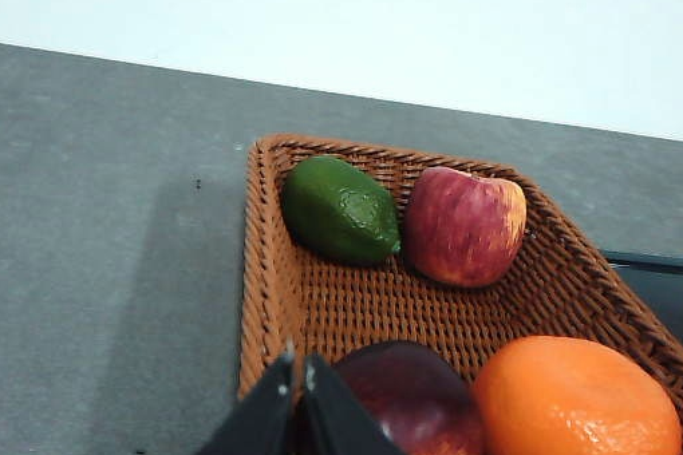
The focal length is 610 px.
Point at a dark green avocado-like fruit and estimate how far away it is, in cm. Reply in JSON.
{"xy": [340, 210], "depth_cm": 35.7}
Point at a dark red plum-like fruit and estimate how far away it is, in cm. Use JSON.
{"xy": [415, 404], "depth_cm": 20.8}
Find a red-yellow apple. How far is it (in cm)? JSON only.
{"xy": [466, 225], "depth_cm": 34.3}
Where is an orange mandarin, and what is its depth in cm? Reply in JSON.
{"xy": [579, 427], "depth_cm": 21.5}
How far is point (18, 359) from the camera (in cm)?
28.5
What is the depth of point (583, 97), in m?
0.757
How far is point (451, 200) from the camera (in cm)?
34.7
